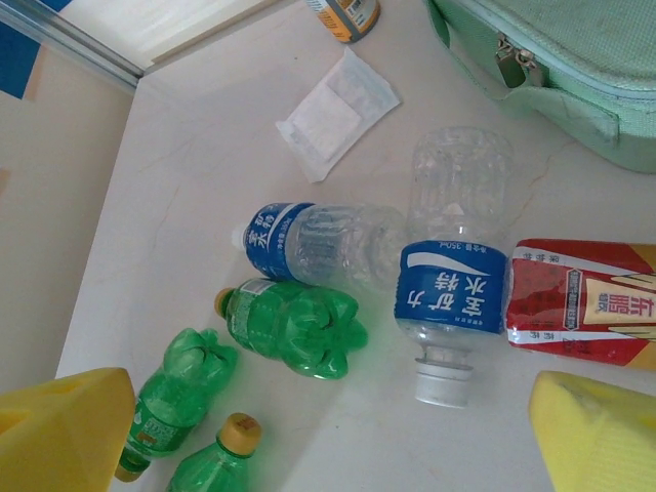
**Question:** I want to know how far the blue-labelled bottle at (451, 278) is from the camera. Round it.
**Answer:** approximately 8 inches

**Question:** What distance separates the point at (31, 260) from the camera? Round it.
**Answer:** approximately 24 inches

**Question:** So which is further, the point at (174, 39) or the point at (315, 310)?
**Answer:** the point at (174, 39)

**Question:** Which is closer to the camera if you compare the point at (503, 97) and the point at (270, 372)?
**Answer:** the point at (503, 97)

